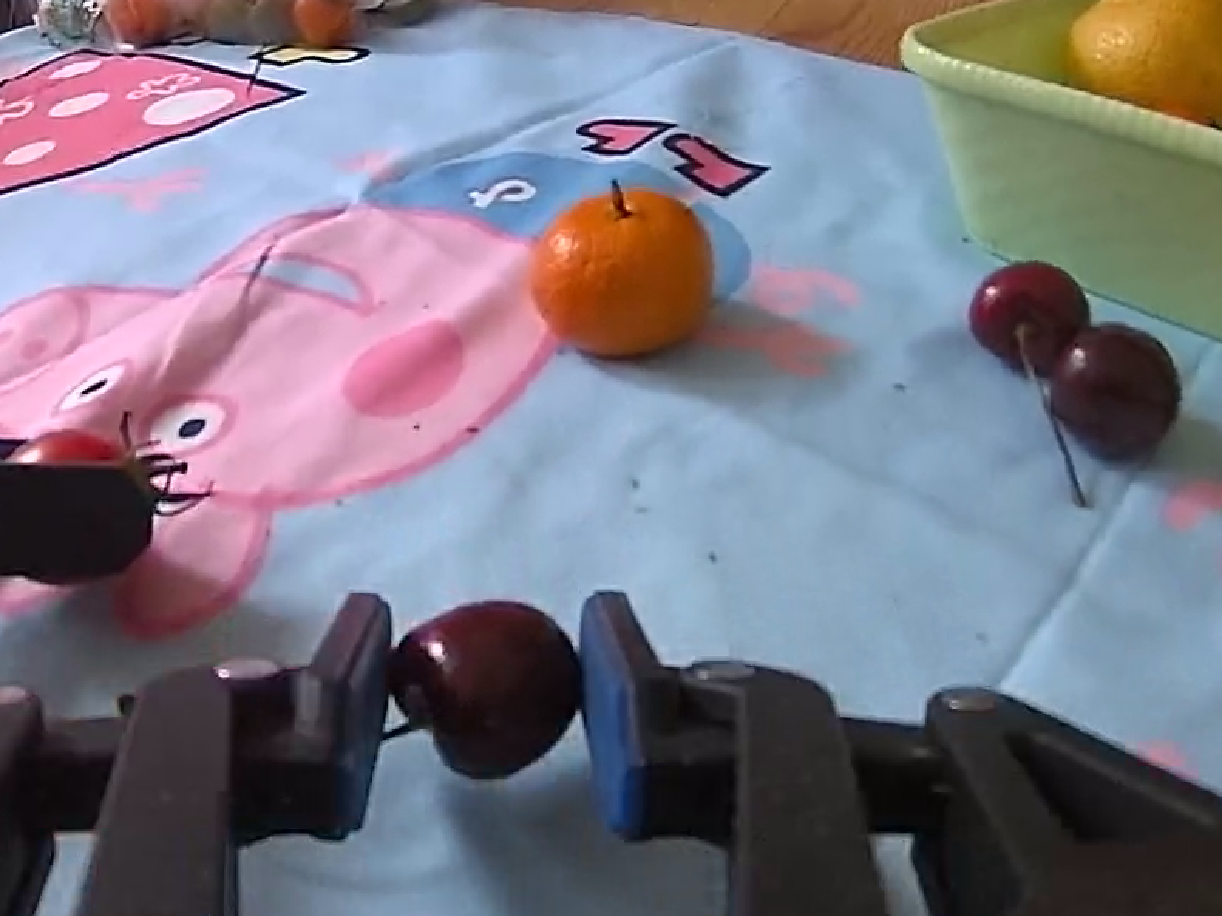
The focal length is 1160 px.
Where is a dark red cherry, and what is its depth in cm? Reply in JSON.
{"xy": [485, 688], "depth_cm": 13.4}
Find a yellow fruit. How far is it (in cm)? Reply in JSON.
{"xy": [1160, 47], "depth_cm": 29.3}
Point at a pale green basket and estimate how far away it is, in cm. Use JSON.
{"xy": [1204, 209], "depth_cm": 22.2}
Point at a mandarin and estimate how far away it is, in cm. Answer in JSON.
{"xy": [620, 271], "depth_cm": 25.0}
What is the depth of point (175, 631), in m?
0.202
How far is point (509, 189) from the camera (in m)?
0.351
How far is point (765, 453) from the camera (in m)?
0.225
